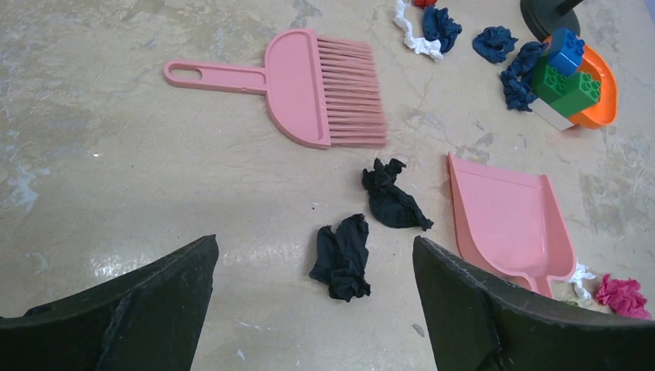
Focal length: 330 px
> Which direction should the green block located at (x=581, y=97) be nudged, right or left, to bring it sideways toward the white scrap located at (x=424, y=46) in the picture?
Left
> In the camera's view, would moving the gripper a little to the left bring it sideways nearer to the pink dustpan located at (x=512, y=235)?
No
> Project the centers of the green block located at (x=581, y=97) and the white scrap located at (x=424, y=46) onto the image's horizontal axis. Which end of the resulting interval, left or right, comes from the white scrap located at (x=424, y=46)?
Left
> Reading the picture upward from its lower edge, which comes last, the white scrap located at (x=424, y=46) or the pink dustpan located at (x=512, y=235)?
The white scrap
